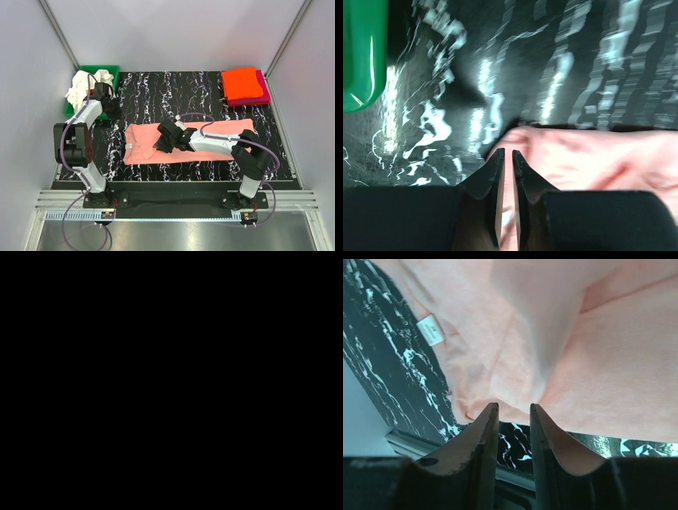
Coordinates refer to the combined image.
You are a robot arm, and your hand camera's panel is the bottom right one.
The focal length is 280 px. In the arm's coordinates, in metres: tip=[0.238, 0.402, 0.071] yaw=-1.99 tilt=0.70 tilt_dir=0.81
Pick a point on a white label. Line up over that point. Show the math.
White label: pixel (430, 329)
Where the gripper would land: (567, 363)
Gap right in the picture ≈ -0.139 m
Gap up in the picture ≈ -0.016 m (as if seen from straight overhead; perspective puts the point's pixel above the landing spot)
Picture right, in the arm's axes = (cos(yaw), sin(yaw)) = (cos(-1.99), sin(-1.99)) = (-0.407, -0.913)
Picture up, in the arm's axes = (-sin(yaw), cos(yaw)) = (0.913, -0.407)
Move = gap right * picture right + gap up * picture up = -0.139 * (-0.407, -0.913) + (-0.016) * (0.913, -0.407) = (0.042, 0.133) m
Goal = tip + move = (0.238, 0.402) + (0.042, 0.133) = (0.280, 0.535) m
Length of the move = sqrt(0.042^2 + 0.133^2) = 0.139 m
Lined up before moving (within 0.02 m)? 0.139 >= 0.02, so no
